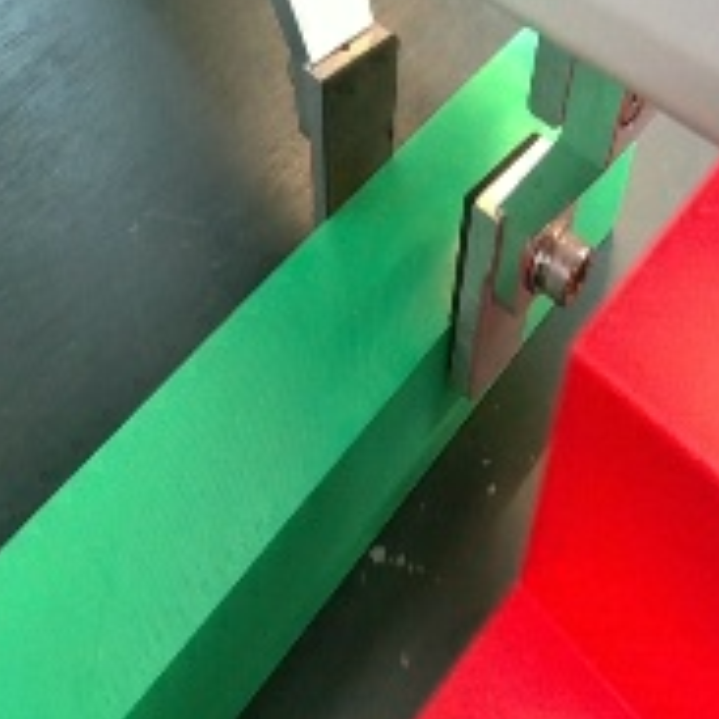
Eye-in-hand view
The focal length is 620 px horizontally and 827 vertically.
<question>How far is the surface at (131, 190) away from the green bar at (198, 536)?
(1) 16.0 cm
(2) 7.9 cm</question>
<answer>2</answer>
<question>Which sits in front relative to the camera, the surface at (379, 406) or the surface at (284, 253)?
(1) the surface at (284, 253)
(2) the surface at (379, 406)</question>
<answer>2</answer>
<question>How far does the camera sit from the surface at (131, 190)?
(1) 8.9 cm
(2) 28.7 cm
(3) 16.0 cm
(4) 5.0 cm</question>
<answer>3</answer>
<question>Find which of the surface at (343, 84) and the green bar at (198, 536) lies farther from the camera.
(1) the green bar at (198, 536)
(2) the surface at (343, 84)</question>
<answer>2</answer>
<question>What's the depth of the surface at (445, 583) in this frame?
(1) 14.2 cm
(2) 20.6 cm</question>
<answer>1</answer>
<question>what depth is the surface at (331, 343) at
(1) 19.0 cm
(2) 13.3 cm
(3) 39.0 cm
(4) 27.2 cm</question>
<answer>2</answer>
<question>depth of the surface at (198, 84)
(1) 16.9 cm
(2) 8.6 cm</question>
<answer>1</answer>
